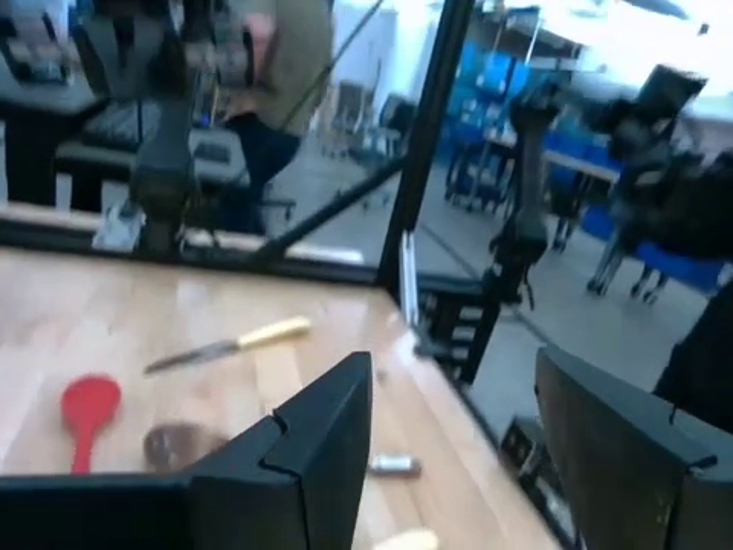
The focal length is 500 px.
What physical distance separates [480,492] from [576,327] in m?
2.994

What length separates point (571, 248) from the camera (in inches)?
196.16

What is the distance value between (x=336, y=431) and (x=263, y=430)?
1.1 centimetres

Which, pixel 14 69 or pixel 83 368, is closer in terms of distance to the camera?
pixel 14 69

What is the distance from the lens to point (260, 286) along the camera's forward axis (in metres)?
0.747

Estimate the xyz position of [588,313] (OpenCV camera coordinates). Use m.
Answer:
(1.593, 0.279, 3.418)

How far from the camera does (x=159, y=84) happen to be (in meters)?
0.396

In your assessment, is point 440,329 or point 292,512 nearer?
point 292,512

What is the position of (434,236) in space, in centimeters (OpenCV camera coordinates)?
(56.3, -31.8, 402.7)

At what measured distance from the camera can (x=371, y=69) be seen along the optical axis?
4680 millimetres

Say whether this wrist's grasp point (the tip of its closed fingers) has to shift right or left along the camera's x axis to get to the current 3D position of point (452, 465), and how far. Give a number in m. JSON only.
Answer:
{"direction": "right", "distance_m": 0.065}

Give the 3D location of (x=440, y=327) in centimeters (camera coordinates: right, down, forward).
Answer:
(13.6, 9.6, 89.4)

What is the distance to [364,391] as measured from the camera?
92 mm

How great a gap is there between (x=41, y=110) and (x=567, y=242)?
489.0 centimetres

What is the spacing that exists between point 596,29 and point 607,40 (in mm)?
142

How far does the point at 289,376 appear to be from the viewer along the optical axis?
548mm

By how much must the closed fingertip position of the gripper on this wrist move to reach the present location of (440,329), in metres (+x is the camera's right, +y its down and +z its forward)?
(0.118, 0.079, 0.786)

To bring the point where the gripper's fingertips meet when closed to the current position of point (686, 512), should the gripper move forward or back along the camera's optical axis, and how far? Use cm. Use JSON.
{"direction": "back", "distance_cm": 5.4}

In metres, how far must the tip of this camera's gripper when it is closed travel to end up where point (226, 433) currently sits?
0.385

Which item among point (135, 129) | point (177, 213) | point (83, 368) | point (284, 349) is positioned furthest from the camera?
point (135, 129)

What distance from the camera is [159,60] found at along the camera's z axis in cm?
39.2

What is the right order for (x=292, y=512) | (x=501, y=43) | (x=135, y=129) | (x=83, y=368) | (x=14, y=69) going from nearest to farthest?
(x=292, y=512), (x=14, y=69), (x=83, y=368), (x=135, y=129), (x=501, y=43)

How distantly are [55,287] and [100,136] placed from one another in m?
0.500

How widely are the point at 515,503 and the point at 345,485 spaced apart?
0.418 metres

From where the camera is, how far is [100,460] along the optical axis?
1.280 feet

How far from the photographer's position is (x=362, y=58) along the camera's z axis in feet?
15.218
